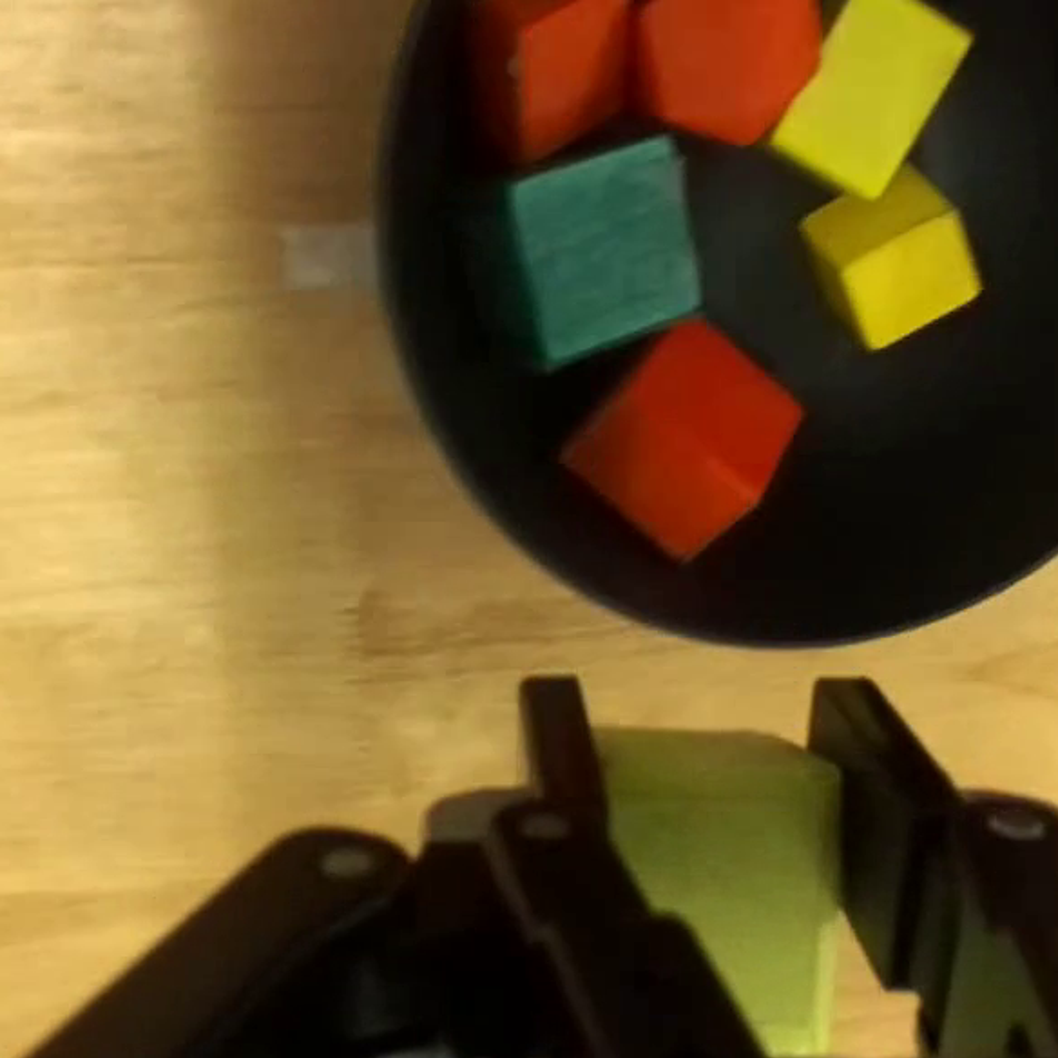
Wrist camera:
**Question:** I need the width of the green block seen at 607,256. Reply in plain English.
**Answer:** The estimated width of the green block seen at 607,256 is 41 mm.

**Question:** What's the camera depth reading for the yellow block seen at 720,870? Reply in plain English.
**Answer:** The photo places the yellow block seen at 720,870 at a depth of 150 mm.

**Question:** Depth estimate for the green block seen at 607,256, please. Reply in plain English.
**Answer:** The distance between the lens and the green block seen at 607,256 is 271 mm.

